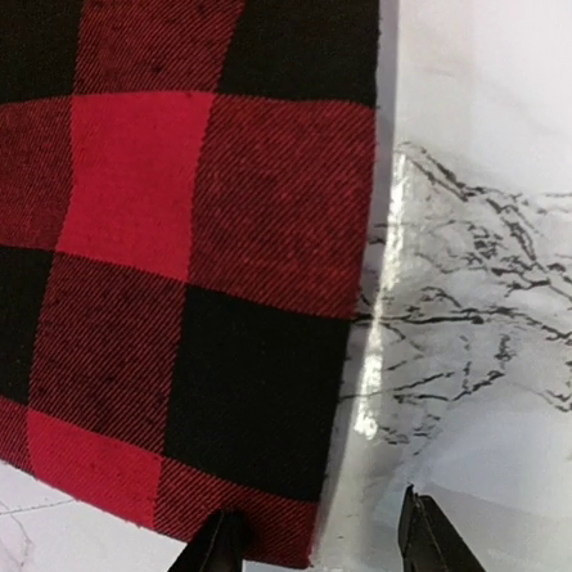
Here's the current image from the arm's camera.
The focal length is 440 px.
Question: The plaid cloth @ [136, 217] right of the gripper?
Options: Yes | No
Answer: No

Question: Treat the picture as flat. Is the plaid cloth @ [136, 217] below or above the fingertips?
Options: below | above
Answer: above

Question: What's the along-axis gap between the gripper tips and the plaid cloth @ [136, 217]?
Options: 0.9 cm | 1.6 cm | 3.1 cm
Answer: 3.1 cm

